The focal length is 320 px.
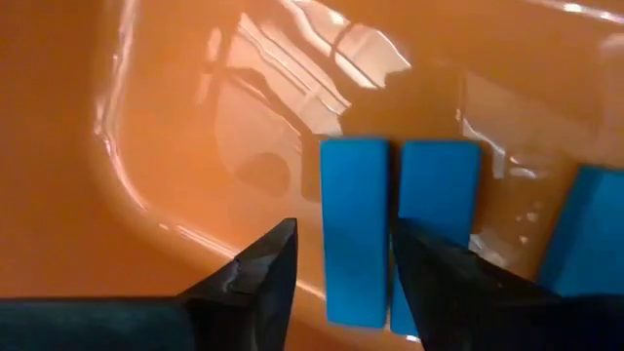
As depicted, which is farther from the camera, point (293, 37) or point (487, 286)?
point (293, 37)

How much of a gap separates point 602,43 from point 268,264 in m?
0.120

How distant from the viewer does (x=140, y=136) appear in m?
0.157

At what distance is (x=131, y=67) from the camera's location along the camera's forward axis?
15.1 cm

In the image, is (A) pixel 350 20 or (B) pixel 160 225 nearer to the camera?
(A) pixel 350 20

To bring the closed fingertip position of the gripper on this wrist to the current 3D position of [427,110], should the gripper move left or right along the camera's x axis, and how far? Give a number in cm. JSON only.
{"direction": "right", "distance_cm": 3.1}

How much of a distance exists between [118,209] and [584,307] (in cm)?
18.5

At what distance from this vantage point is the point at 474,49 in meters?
0.108

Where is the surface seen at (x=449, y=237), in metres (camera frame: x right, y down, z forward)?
(0.045, 0.020, 0.106)

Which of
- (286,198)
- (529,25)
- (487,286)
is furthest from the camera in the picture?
(286,198)

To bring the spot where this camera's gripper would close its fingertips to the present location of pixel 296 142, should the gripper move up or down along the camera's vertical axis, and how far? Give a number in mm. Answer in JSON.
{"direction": "up", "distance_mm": 33}

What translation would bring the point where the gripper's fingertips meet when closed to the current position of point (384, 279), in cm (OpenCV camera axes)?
(1.5, 1.9, 0.8)

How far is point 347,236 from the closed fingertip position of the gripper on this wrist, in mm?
8

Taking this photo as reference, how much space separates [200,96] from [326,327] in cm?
12.0

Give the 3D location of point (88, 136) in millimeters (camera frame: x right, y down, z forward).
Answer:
(-116, -21, 158)

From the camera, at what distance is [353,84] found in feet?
0.404

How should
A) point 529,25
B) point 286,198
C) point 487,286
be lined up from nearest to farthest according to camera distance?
point 487,286 < point 529,25 < point 286,198

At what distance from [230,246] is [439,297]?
0.108 m

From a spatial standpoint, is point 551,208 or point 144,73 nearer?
point 551,208

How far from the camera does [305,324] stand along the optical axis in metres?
0.142

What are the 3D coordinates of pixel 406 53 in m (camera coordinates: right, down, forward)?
(0.033, -0.046, 0.115)

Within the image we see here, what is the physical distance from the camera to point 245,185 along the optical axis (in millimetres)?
146

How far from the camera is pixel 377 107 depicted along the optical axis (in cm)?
12.2

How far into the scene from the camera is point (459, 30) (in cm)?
10.8

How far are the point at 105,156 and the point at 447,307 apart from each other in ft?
0.567

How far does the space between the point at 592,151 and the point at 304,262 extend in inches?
4.53

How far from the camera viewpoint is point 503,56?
0.106 meters
